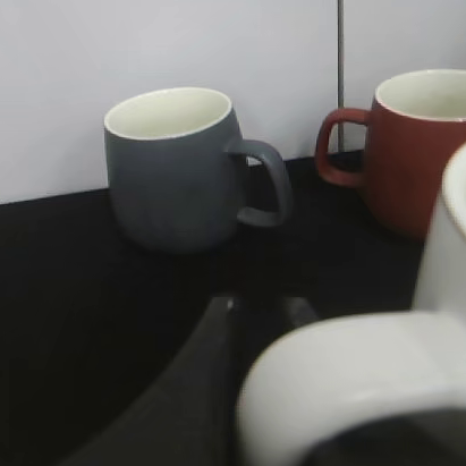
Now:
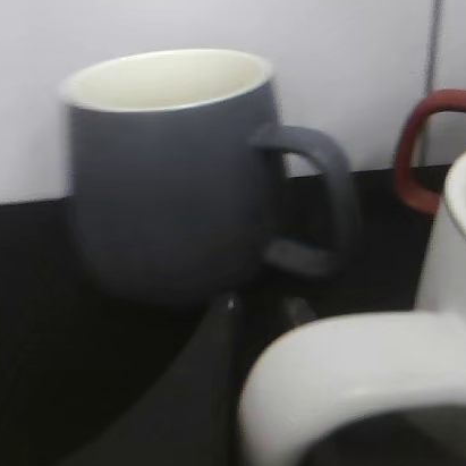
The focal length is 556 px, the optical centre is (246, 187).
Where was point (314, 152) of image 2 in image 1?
[263, 155]
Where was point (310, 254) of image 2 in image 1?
[264, 215]
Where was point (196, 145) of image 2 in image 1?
[193, 155]
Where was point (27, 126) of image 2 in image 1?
[67, 141]
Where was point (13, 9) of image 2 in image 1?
[56, 64]
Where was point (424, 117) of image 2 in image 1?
[332, 124]
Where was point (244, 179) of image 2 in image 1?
[222, 173]
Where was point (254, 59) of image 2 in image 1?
[221, 94]
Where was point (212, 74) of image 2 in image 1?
[196, 103]
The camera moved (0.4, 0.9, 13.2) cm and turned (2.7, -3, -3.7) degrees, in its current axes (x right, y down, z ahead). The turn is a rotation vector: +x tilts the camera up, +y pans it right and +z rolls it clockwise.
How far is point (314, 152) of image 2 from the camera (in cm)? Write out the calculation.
Match in image 1: (263, 155)
Lens distortion: small
Without the rotation = (263, 155) rotated by (-2.7, 3, 3.7) degrees = (293, 183)
Disparity in y = 183 - 152 = 31 px
Pixels from centre = 183 - 187 = -4 px
Depth = (focal length * move down - pixels from centre * move ahead) / disparity = (556 * 0.9 - (-4) * 13.2) / 31 = (500.4 - (-52.8)) / 31 = 553.2 / 31 = 17.8 cm
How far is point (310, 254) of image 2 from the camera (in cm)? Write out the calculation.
Match in image 1: (264, 215)
Lens distortion: small
Without the rotation = (264, 215) rotated by (-2.7, 3, 3.7) degrees = (291, 244)
Disparity in x = 291 - 310 = -19 px
Pixels from centre = 291 - 246 = 45 px
Depth = (focal length * move right - pixels from centre * move ahead) / disparity = (556 * 0.4 - 45 * 13.2) / (-19) = (222.4 - 594) / (-19) = -371.6 / (-19) = 19.6 cm
